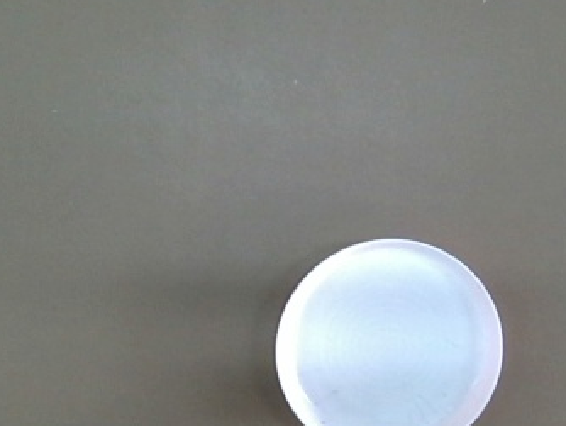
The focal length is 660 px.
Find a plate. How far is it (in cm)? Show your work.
Location: (390, 343)
Opposite edges: (277, 349), (502, 349)
Size in the image = 502 − 277 = 225 px
Real size ≈ 18.5 cm
Distance from the camera = focal length × real size / size in the image = 660 × 18.5 / 225 = 54.3 cm
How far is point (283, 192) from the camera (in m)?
0.533
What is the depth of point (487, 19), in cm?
51.6
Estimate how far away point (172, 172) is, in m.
0.530
